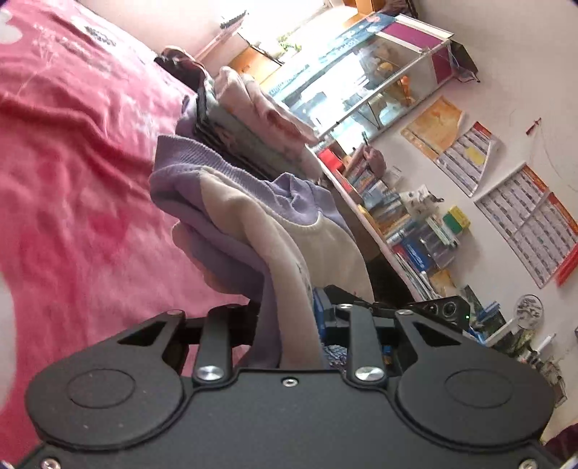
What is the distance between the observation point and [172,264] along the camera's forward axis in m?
0.233

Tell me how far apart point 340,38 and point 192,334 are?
2.483 m

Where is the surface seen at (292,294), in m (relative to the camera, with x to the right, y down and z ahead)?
(0.001, 0.022, 0.092)

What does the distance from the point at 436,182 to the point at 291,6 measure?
3.003 metres

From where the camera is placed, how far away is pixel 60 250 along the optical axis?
0.134 m

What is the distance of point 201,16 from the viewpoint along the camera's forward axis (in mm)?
2278

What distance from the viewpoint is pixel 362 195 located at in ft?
5.118

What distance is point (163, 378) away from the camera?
0.176 feet

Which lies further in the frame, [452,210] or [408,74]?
[408,74]

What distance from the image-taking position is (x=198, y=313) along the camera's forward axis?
22.1 centimetres

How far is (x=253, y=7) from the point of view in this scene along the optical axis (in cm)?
242.0

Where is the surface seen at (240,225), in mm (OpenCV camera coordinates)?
(-19, -2, 100)

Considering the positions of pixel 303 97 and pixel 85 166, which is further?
pixel 303 97

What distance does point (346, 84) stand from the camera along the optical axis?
5.906ft

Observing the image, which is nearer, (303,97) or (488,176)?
(488,176)

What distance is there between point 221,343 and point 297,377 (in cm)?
2.6

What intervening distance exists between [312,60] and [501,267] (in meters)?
2.063

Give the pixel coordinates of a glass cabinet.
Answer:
(361, 87)
